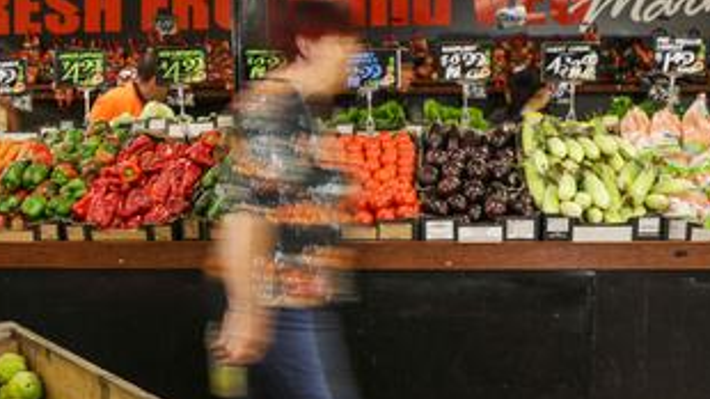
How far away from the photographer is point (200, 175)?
402cm

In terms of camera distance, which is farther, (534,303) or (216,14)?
(216,14)

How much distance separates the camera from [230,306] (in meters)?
2.70

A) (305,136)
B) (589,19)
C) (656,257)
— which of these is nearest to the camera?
(305,136)

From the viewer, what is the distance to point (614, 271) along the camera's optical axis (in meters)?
3.47

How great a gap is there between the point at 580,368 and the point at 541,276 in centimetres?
39

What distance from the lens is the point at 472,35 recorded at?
7.98 meters

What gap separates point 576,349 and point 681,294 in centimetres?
46

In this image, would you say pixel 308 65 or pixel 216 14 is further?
pixel 216 14

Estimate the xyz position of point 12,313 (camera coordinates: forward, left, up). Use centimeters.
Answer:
(386, 149, -49)

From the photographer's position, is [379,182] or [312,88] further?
[379,182]

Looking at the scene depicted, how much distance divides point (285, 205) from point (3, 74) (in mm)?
3228

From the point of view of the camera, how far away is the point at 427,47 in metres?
7.72

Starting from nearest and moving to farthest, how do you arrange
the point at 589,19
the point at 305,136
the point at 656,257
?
1. the point at 305,136
2. the point at 656,257
3. the point at 589,19

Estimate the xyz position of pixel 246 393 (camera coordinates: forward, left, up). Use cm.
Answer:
(284, 35, -61)

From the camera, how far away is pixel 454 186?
364 centimetres

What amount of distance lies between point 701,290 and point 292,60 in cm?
187

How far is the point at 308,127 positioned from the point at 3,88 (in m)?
3.19

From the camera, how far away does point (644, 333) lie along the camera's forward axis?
3495 mm

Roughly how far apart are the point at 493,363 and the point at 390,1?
17.2 feet

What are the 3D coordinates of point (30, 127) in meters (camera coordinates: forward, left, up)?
(8.47, 3.13, 0.70)

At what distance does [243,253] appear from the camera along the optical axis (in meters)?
2.64

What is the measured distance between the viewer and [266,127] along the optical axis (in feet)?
8.63
